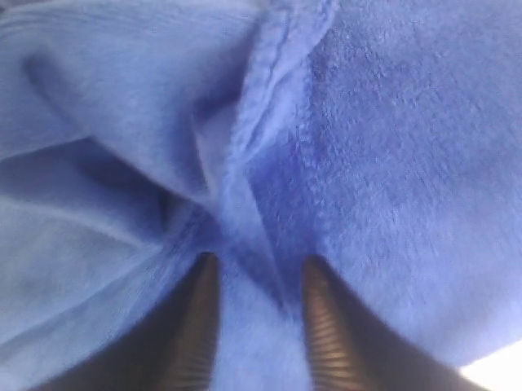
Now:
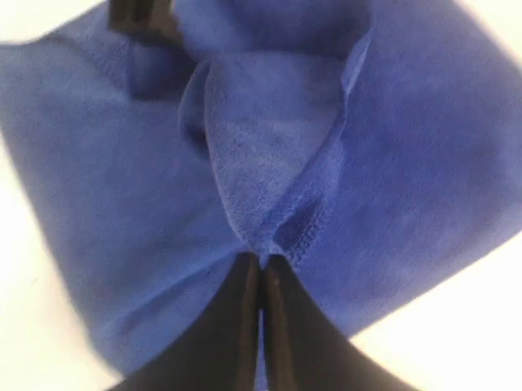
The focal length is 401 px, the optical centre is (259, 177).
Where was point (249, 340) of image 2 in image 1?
on the gripper
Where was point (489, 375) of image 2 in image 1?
out of view
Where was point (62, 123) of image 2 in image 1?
out of view
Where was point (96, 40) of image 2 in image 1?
out of view
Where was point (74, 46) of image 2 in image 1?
out of view
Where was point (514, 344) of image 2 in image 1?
out of view
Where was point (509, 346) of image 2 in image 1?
out of view
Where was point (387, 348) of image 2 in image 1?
out of view
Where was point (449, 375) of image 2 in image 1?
out of view
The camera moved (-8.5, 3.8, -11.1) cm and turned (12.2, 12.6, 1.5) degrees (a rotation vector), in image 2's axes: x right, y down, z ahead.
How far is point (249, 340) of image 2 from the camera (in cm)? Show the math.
In image 1: it moves with the camera, so can't triangulate
Estimated depth ≈ 7.5 cm
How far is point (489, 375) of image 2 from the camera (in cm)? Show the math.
In image 1: out of view, so can't triangulate
Estimated depth ≈ 21.7 cm
